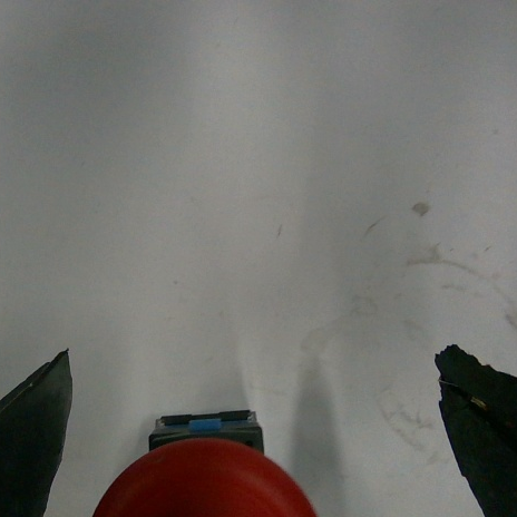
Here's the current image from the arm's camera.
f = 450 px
How far is the red cap from my fingertips? 1.1 inches
